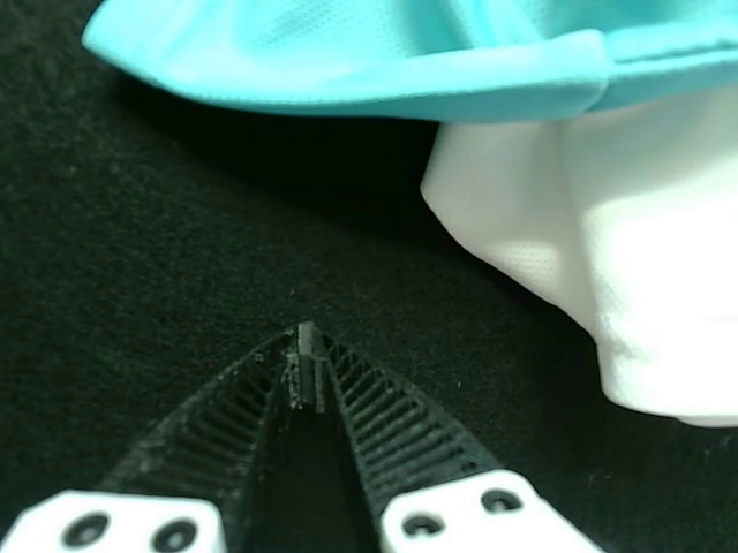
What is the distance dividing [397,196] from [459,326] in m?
0.039

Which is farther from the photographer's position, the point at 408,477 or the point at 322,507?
the point at 322,507

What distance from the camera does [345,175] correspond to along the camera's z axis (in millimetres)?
139

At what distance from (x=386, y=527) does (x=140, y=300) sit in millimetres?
89

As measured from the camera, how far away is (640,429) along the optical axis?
0.489 ft

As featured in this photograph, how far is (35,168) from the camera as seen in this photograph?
0.130m

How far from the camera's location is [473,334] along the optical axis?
0.143 metres

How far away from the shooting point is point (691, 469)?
0.151 metres

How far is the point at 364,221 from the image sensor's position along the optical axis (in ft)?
0.457

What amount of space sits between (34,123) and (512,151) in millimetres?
116

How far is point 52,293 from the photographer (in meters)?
0.131

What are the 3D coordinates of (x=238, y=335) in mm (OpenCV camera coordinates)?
(-31, 17, 136)

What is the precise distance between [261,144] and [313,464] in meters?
0.084

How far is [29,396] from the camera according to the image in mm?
131

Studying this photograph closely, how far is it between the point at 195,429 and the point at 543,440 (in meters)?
0.099

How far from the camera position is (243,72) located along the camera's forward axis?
4.73 inches

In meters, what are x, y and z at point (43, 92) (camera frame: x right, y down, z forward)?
(-0.077, -0.044, 0.130)

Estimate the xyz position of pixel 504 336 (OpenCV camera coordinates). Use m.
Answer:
(0.041, 0.019, 0.144)

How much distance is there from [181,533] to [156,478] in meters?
0.012

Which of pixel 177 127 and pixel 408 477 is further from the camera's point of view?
pixel 177 127
